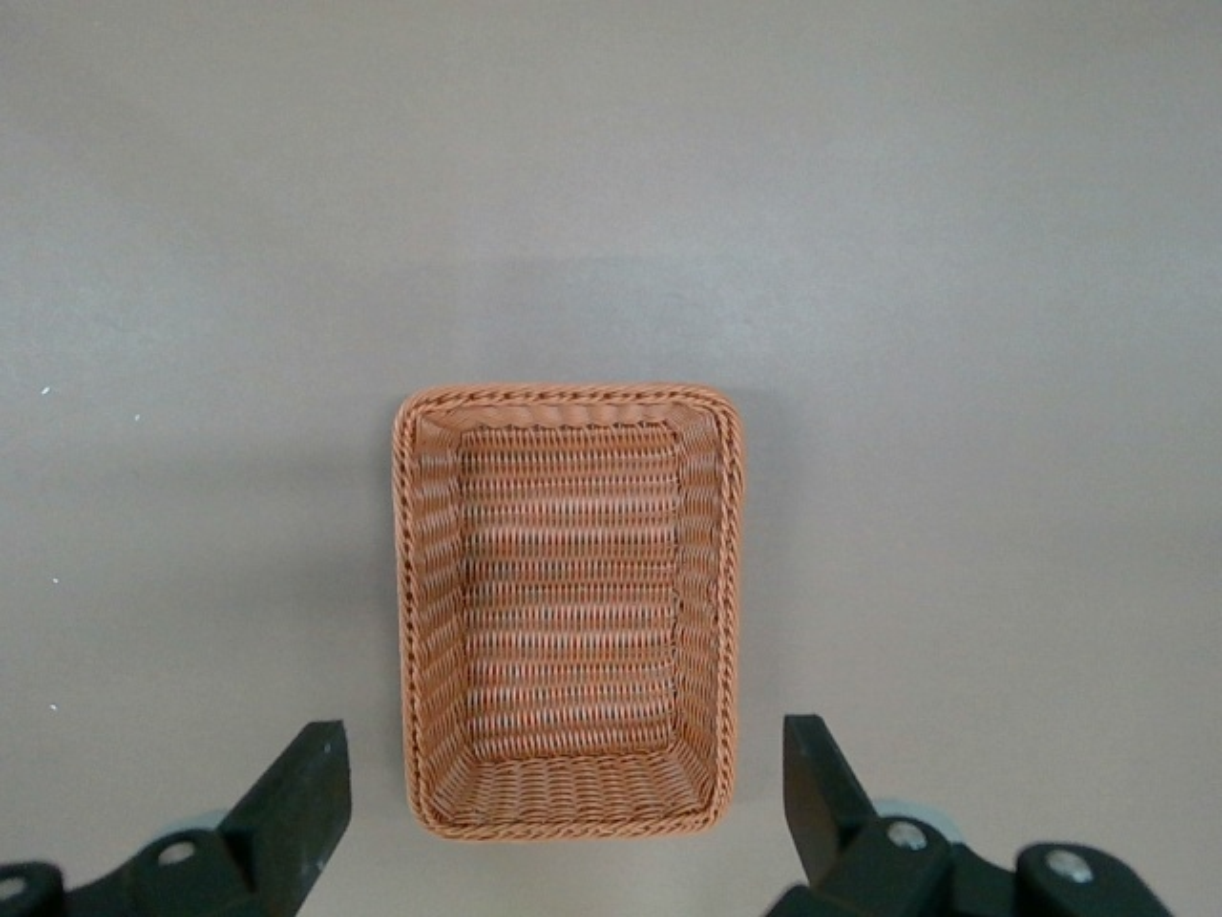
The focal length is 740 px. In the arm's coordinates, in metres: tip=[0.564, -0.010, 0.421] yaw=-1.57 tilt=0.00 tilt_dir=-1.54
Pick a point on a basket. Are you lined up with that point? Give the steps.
Basket: at (566, 514)
Spot straight below the gripper: (594, 477)
Offset right in the picture ≈ -0.022 m
Offset up in the picture ≈ -0.029 m
Picture right, in the arm's axes = (cos(yaw), sin(yaw)) = (cos(-1.57), sin(-1.57)) = (0.001, -1.000)
Picture up, in the arm's axes = (-sin(yaw), cos(yaw)) = (1.000, 0.001)
Move = offset right · picture right + offset up · picture up = -0.022 · (0.001, -1.000) + (-0.029) · (1.000, 0.001) = (-0.029, 0.022) m
Target = tip + move = (0.564, -0.010) + (-0.029, 0.022) = (0.535, 0.012) m
Length of the move = √((-0.029)² + 0.022²) = 0.036 m
Lined up (within 0.02 m)? 0.036 ≥ 0.02, so no
